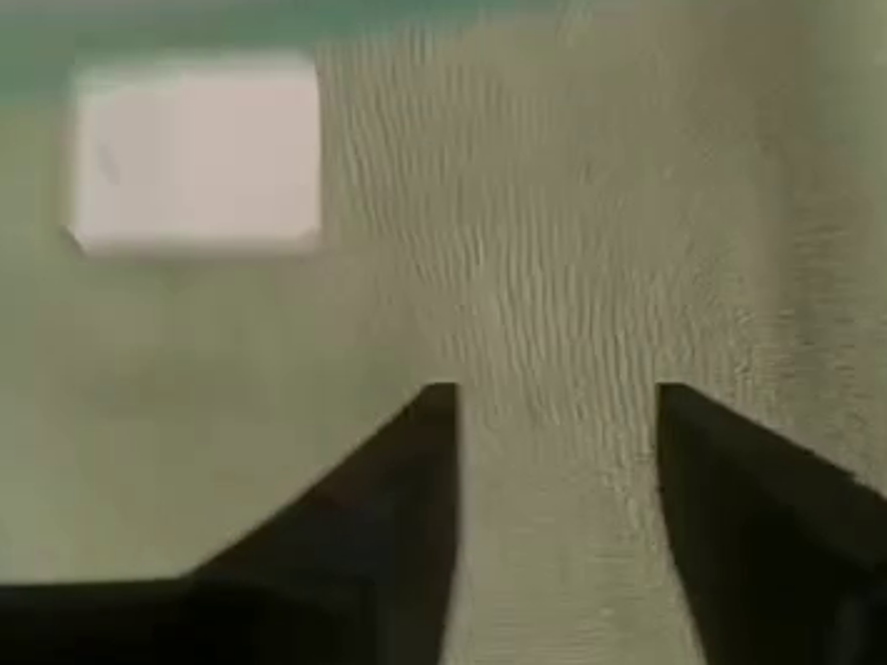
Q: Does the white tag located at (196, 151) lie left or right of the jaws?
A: left
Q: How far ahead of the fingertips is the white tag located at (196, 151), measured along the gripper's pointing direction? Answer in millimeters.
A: 64 mm
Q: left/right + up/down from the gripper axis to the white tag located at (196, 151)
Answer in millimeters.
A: 69 mm left and 22 mm up
